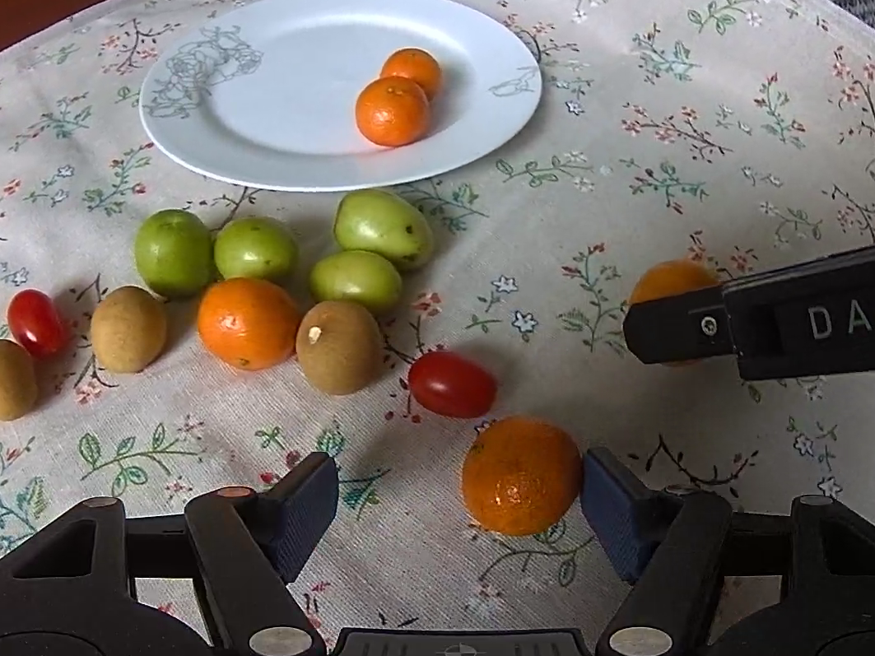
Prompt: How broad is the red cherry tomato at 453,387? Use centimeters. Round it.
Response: Around 2 cm, I'd say.

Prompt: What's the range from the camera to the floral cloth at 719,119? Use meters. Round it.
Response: It's roughly 0.32 m from the lens.

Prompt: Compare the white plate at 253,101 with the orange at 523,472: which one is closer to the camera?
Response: The orange is nearer the lens.

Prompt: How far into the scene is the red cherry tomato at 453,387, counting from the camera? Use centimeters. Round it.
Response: Its depth is about 18 cm.

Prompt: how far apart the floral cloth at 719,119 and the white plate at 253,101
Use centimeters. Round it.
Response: 25 cm or so.

